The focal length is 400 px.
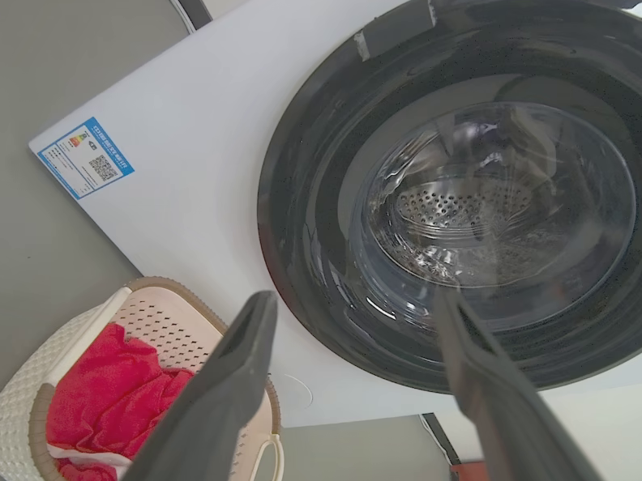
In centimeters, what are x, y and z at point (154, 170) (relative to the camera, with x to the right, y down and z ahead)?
(-18.7, -7.9, 47.7)

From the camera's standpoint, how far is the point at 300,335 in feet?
1.844

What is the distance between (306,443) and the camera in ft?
2.797

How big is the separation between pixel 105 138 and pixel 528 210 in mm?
480

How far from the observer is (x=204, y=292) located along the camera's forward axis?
22.03 inches

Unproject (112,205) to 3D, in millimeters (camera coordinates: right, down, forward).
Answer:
(-255, -43, 519)

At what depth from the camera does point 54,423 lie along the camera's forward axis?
42.3 centimetres

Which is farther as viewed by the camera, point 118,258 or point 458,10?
point 118,258

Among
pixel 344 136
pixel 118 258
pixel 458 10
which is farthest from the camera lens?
pixel 118 258

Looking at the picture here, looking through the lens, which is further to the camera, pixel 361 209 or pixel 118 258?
pixel 118 258

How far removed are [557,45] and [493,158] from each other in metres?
0.123

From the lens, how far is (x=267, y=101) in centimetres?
40.5

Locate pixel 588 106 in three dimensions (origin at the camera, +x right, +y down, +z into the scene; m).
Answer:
(0.234, -0.119, 0.332)

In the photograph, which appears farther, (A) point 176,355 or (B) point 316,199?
(A) point 176,355

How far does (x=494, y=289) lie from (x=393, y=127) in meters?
0.258

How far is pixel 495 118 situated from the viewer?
367 millimetres

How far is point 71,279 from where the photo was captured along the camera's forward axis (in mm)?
525

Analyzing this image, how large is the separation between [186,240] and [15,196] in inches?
7.80

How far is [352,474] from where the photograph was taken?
0.962 metres

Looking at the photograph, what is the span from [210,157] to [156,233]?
0.461 feet

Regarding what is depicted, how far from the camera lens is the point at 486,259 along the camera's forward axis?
0.481 meters

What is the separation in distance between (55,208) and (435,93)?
0.483 m

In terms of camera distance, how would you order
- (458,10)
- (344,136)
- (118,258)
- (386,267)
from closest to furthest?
1. (458,10)
2. (344,136)
3. (386,267)
4. (118,258)
